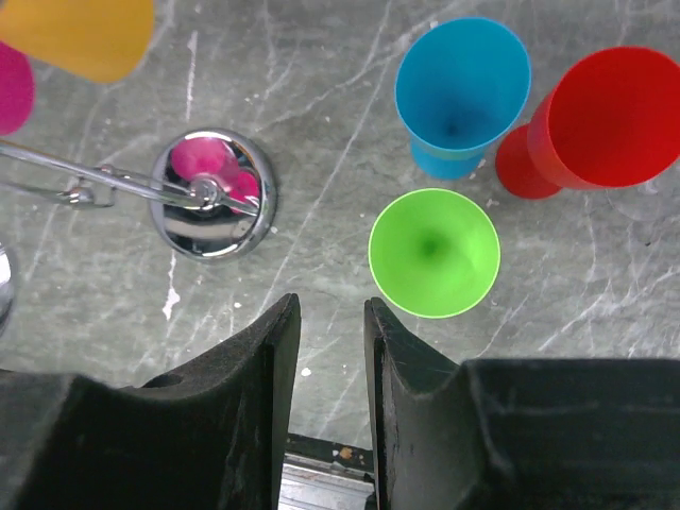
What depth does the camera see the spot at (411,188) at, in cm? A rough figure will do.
43 centimeters.
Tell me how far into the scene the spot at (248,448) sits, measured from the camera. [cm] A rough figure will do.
7 centimeters.
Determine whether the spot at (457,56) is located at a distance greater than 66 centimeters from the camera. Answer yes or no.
No.
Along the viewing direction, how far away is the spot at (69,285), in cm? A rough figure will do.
50 centimeters.
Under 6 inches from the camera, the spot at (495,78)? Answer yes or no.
No.
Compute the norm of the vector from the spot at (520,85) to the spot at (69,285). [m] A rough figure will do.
0.53 meters.
